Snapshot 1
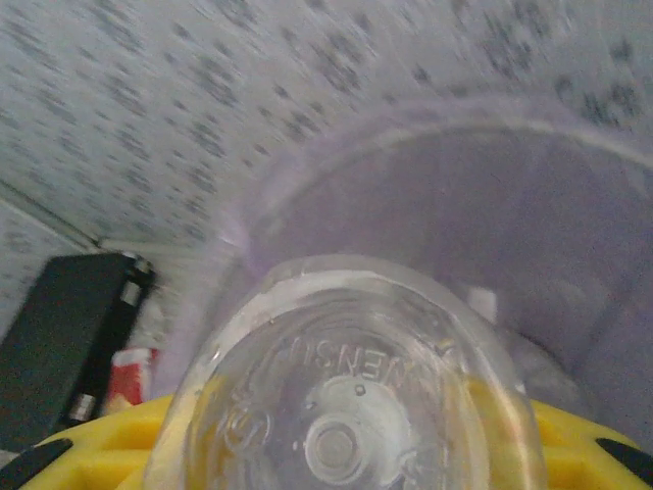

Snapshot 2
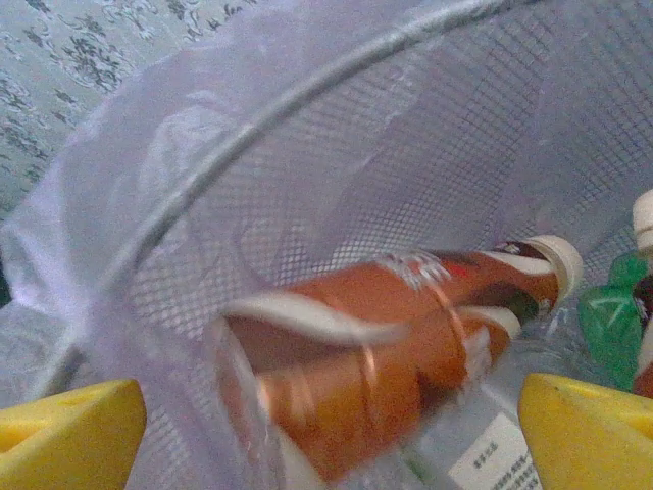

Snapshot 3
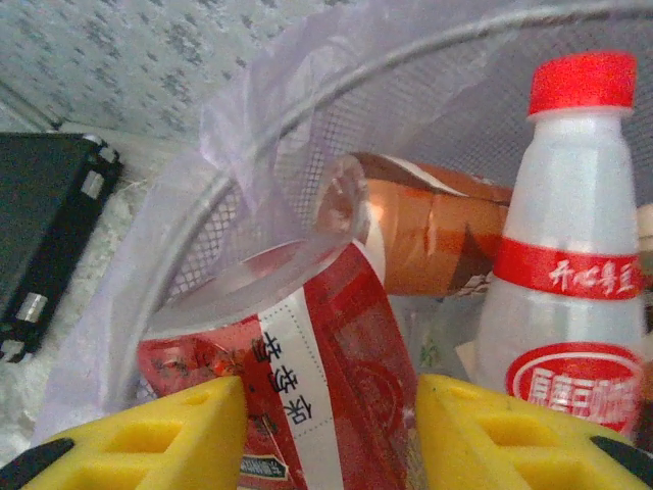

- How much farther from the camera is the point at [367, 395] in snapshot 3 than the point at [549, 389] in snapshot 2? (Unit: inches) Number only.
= 0.9
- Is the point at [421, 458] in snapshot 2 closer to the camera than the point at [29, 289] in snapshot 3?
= yes
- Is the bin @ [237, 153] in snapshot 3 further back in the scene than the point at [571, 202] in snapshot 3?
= yes
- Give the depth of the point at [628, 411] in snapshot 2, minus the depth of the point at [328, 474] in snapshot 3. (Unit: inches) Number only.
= -1.2
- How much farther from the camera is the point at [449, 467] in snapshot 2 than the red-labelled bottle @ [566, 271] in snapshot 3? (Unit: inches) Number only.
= 1.2
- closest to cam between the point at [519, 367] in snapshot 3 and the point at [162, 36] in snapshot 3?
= point at [519, 367] in snapshot 3
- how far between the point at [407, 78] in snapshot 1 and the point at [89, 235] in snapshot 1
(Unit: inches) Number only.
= 29.7
